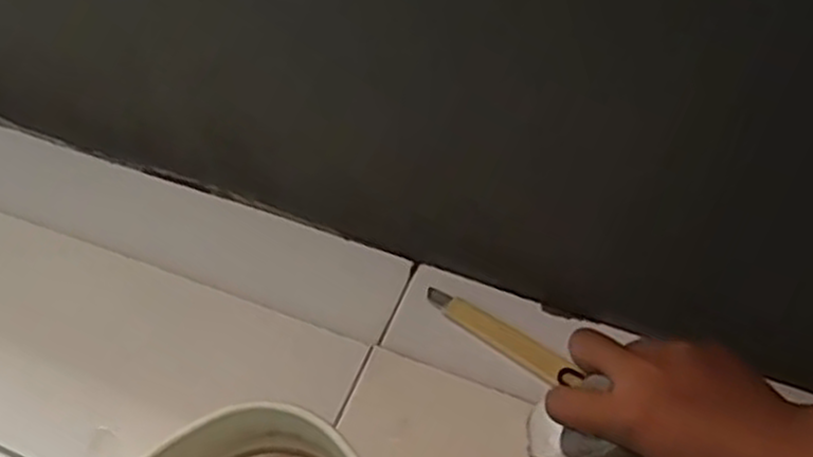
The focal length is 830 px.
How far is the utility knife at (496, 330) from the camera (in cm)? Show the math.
Edge pixels: (427, 291), (578, 384)
Actual span across the line of sight ≈ 11.7 cm
Apparent span = √((578 - 427)² + (384 - 291)²) = 177 px
Depth = focal length × actual span / apparent span = 830 × 11.7 / 177 = 54.9 cm
